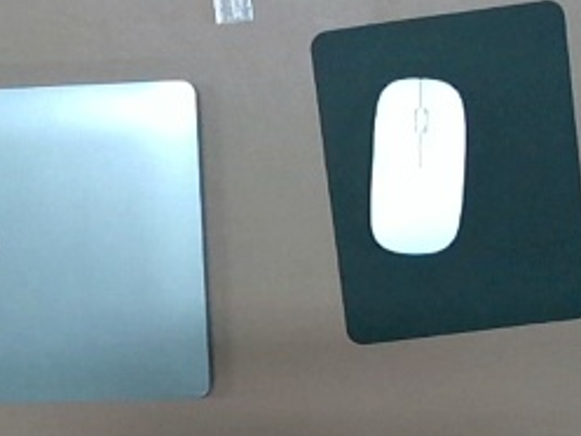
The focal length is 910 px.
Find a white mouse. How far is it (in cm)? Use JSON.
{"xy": [418, 118], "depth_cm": 58.9}
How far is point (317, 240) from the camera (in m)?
0.602
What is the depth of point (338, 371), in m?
0.609
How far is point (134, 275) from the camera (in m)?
0.601
